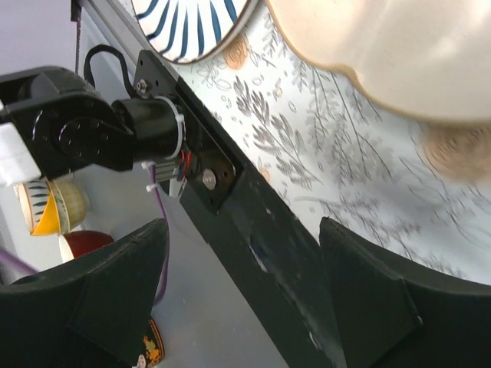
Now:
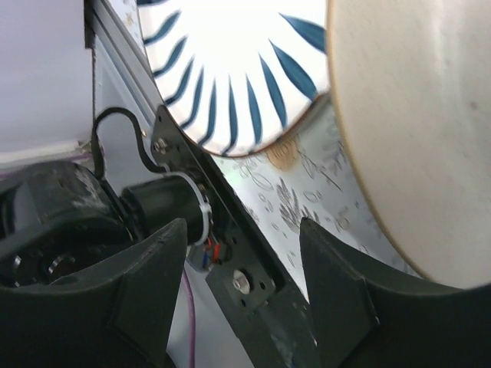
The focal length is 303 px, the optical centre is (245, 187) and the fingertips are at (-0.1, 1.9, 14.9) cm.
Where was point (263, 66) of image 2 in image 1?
out of view
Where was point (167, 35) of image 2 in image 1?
out of view
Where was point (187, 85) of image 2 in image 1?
[165, 21]
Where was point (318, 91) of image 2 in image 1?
out of view
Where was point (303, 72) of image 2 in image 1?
out of view
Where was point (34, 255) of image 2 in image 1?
[51, 115]
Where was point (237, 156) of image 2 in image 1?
[203, 57]
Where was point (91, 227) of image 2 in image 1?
[96, 105]
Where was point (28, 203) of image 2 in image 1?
[46, 83]
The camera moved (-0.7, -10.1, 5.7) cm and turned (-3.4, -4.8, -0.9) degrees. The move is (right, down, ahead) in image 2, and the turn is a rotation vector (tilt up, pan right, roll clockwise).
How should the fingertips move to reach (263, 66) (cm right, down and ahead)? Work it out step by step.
Same point in image 1: out of view, so can't triangulate
Depth by eye ~ 16.7 cm
Right of the camera = (x - centre x) * depth / focal length = (263 - 245) * 16.7 / 303 = 1.0 cm
Down from the camera = (y - centre y) * depth / focal length = (66 - 187) * 16.7 / 303 = -6.7 cm
From the fingertips = (right, down, depth) - fingertips = (1.0, -6.7, 16.7) - (-0.1, 1.9, 14.9) = (1.1, -8.6, 1.8) cm
Is that point where the fingertips would close? no
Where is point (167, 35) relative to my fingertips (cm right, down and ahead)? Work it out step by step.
Same point in image 1: out of view, so can't triangulate
Depth by eye ~ 23.2 cm
Right of the camera ~ -6.1 cm
Down from the camera ~ -11.8 cm
From the fingertips = (right, down, depth) - fingertips = (-6.1, -11.8, 23.2) - (-0.1, 1.9, 14.9) = (-6.0, -13.7, 8.3) cm
Is that point where the fingertips would close? no
